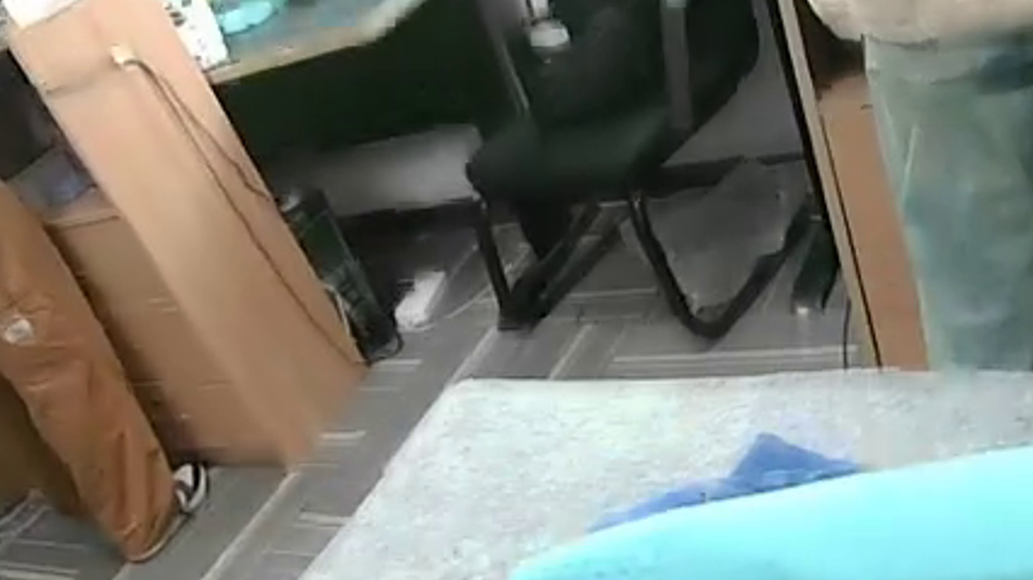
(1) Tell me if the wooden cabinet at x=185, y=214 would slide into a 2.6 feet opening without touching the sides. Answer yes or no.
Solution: yes
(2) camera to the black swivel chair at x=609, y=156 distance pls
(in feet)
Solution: 6.4 feet
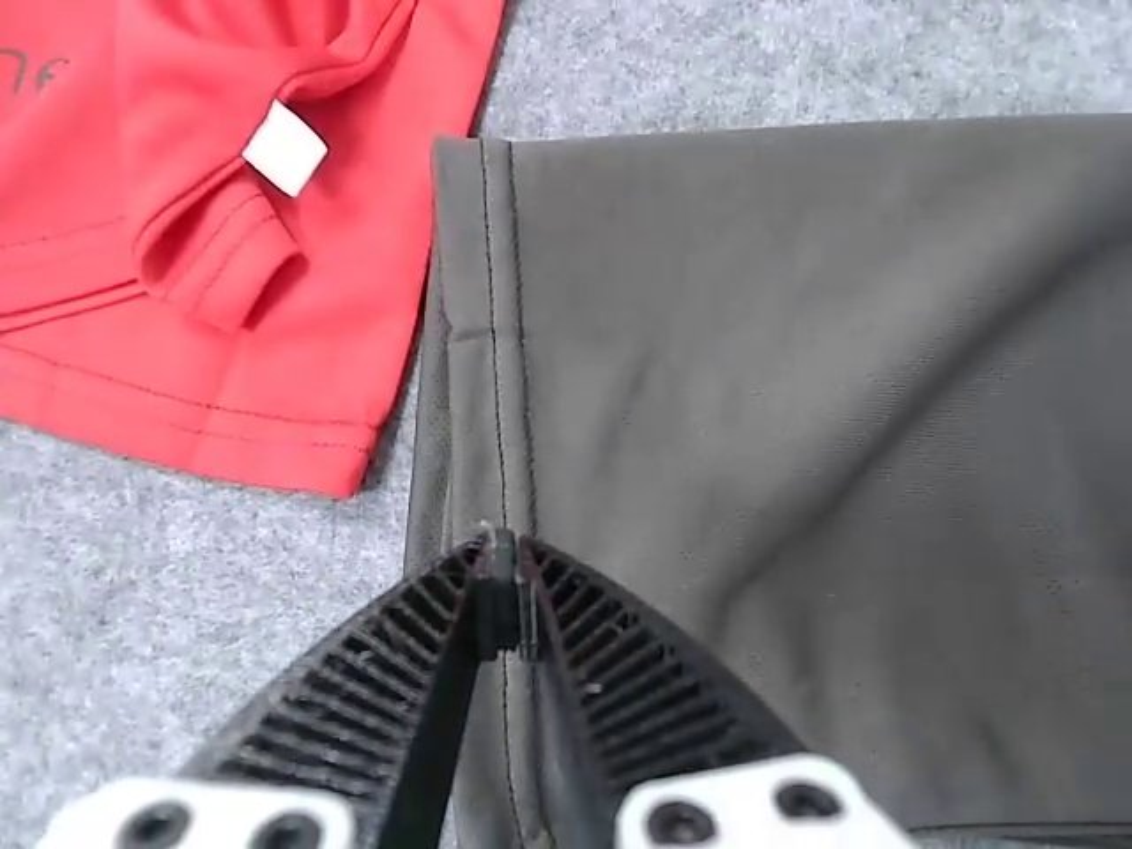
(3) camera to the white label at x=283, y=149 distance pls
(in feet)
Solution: 0.6 feet
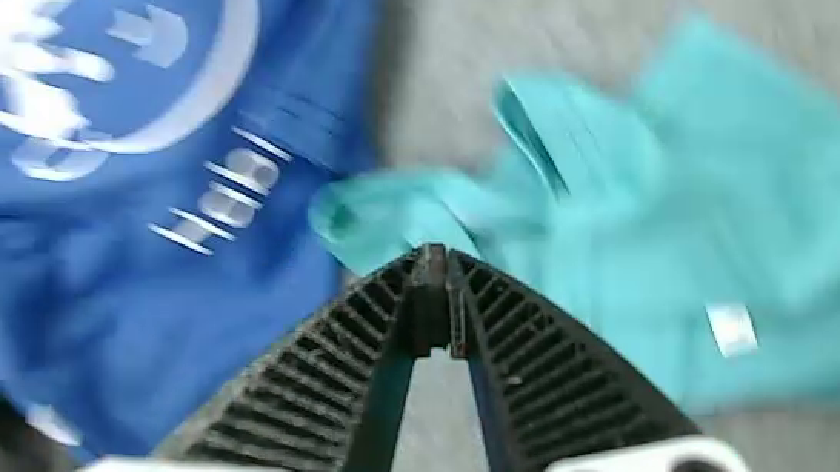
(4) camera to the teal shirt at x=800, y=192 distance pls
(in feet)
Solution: 0.9 feet
